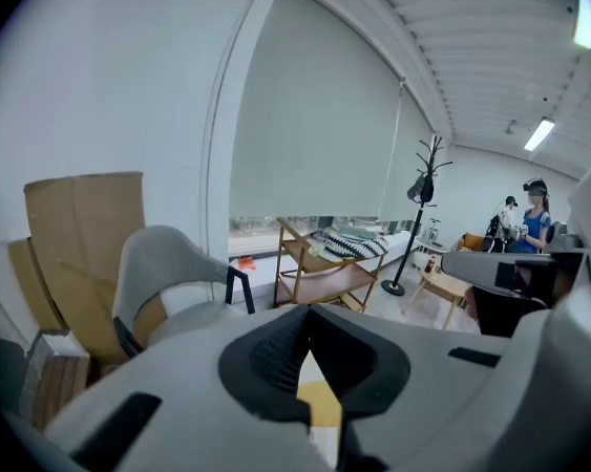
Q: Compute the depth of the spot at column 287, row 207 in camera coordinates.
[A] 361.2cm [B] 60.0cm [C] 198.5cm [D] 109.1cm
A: D
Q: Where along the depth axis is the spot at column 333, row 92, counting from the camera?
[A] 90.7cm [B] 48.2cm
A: A
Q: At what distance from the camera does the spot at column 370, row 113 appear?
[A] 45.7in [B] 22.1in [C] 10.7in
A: A
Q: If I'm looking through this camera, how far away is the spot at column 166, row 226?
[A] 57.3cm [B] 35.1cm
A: A
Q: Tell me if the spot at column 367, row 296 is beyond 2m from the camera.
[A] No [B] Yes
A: A
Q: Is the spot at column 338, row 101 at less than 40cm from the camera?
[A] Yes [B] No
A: B
